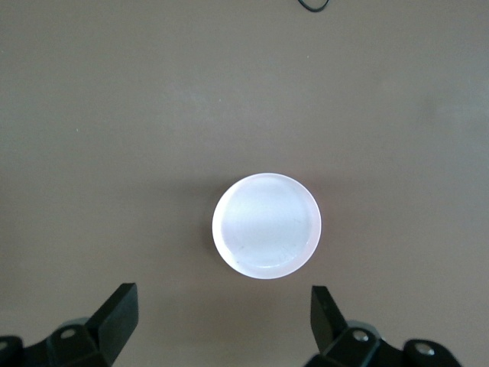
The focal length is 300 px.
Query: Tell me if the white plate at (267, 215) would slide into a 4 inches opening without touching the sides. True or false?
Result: false
